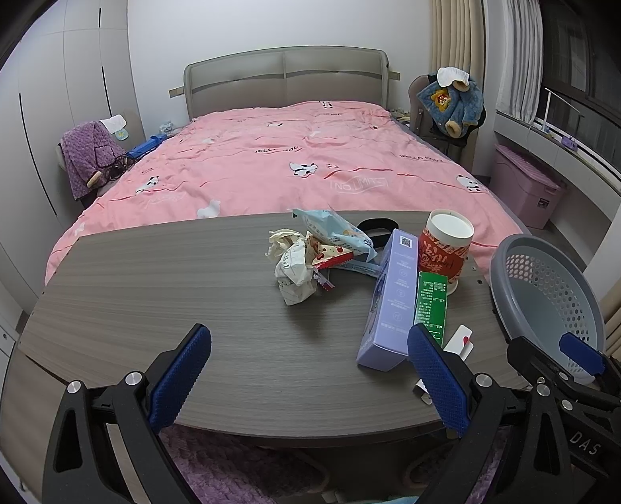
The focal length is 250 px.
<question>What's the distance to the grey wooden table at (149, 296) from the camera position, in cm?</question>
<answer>26.4</answer>
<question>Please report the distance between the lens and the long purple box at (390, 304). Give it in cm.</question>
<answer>19.5</answer>
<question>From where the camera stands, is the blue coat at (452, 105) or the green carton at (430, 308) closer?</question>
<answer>green carton</answer>
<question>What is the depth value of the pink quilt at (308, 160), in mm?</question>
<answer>719</answer>
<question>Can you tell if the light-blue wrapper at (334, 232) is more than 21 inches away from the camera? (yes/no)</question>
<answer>No</answer>
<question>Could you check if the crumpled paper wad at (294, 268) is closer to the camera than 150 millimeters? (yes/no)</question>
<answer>No</answer>
